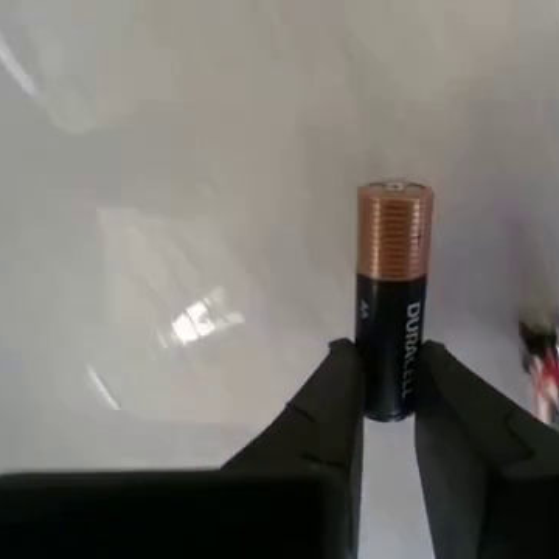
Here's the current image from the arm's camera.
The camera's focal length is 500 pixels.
[request] what length is the battery
A. 10cm
B. 14cm
C. 7cm
D. 5cm
[reply] D.
[request] What's the distance to the battery from the camera position?
A. 3cm
B. 9cm
C. 2cm
D. 6cm
[reply] B.
[request] Can you estimate how far the pale counter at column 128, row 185 is from the battery at column 395, row 295?
A. 64cm
B. 19cm
C. 35cm
D. 10cm
[reply] D.
[request] Before the grasp: does the battery fit within a 3cm grip aperture?
A. No
B. Yes
[reply] B.
[request] distance camera the pale counter
A. 4cm
B. 16cm
C. 8cm
D. 2cm
[reply] B.
